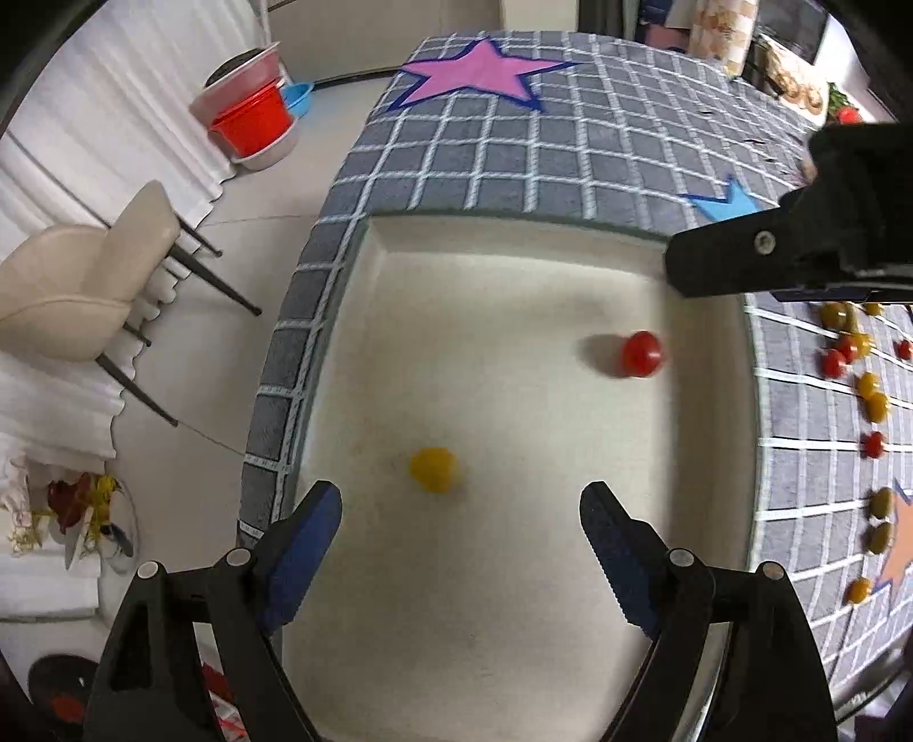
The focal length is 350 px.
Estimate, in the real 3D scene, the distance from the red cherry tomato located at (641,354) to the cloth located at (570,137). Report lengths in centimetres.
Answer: 19.7
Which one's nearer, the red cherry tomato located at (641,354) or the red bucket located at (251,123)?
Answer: red cherry tomato
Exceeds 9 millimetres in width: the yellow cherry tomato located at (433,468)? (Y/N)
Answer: Y
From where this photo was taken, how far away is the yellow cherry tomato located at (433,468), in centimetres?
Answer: 15.3
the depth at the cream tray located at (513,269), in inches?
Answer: 7.4
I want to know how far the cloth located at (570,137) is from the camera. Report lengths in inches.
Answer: 8.6
